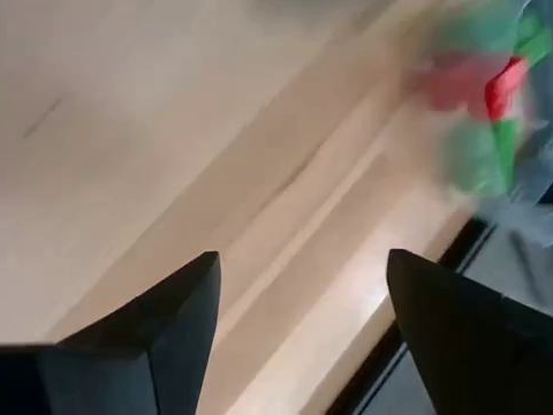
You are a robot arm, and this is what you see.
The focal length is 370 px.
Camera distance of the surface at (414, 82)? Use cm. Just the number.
29.0
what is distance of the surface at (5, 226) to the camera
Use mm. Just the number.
167
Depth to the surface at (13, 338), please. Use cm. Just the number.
17.9
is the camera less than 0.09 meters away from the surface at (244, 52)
nope
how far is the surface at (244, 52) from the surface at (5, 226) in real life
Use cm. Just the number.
15.2
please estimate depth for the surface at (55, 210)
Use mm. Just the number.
177
